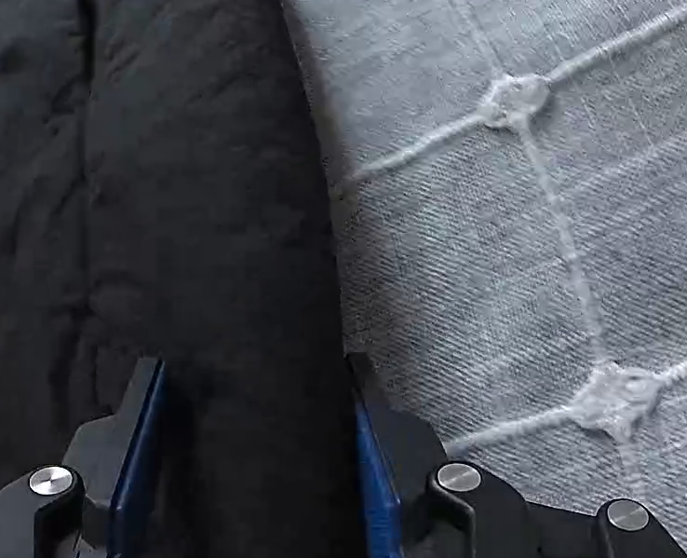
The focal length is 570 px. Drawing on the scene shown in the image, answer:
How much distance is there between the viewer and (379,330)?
0.144 m

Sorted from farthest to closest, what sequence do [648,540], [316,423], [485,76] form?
[485,76] > [316,423] > [648,540]

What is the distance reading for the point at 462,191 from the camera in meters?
0.141

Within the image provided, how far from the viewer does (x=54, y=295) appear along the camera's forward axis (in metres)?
0.178

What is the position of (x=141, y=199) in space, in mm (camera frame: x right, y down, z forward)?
(-56, -22, 152)

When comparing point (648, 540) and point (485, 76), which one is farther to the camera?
point (485, 76)

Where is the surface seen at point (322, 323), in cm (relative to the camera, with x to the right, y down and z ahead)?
(-0.4, 0.9, 12.2)

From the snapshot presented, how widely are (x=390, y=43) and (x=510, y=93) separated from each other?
1.64 inches

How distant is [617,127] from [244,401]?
0.107 meters

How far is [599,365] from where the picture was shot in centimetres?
11.8

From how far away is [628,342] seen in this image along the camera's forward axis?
0.382 ft

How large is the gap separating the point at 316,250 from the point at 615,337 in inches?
2.80

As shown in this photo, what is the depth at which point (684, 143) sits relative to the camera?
4.56 inches

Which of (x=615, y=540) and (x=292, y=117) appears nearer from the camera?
(x=615, y=540)

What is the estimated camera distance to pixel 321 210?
0.134m

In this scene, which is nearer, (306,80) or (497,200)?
(497,200)

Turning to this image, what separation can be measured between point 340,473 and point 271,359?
2.8 centimetres

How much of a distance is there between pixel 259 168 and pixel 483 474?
89 mm

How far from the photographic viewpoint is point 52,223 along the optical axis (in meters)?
0.187

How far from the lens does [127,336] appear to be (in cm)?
14.5

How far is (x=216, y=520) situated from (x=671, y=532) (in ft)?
0.325

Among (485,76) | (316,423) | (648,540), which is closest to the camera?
(648,540)

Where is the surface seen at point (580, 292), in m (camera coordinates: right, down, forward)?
(0.054, 0.004, 0.123)
